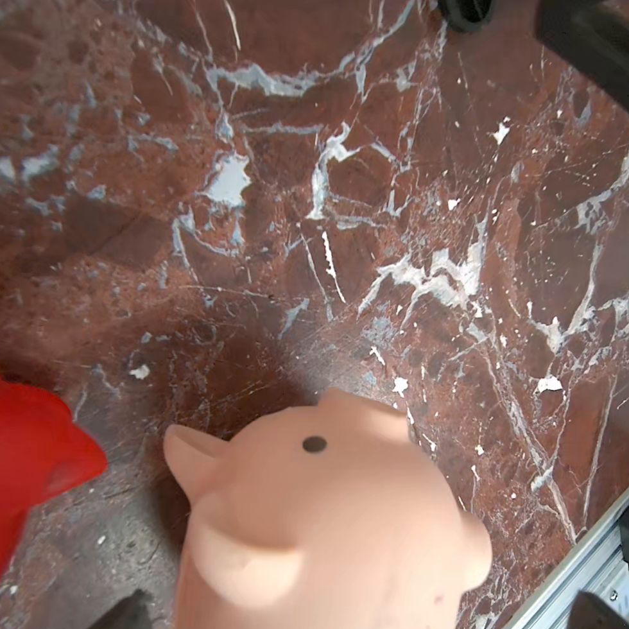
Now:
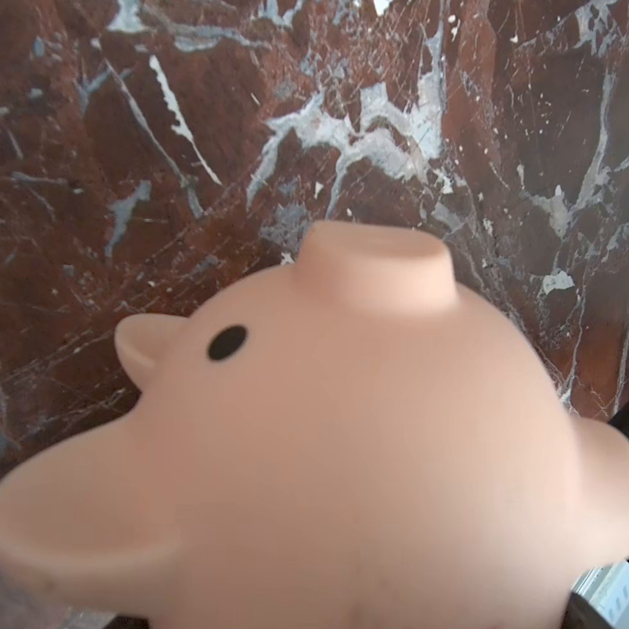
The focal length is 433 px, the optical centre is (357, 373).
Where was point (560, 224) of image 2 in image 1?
[554, 343]
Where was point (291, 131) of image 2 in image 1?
[389, 274]
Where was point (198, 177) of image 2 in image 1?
[334, 298]
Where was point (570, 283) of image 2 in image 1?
[558, 386]
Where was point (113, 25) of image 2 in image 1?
[308, 215]
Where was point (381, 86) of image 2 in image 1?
[445, 250]
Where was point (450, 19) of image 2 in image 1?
[493, 211]
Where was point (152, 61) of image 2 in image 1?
[323, 234]
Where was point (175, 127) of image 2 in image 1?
[328, 270]
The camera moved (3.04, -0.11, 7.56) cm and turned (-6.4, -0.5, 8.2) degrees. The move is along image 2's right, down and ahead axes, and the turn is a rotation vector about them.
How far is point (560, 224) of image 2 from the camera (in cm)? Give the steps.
Same point in image 1: (554, 343)
Lens distortion: small, but non-square pixels can throw off triangulation
Estimated depth ≈ 21.9 cm
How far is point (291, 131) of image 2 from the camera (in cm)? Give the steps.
Same point in image 1: (389, 274)
Lens distortion: small, but non-square pixels can throw off triangulation
Estimated depth ≈ 13.7 cm
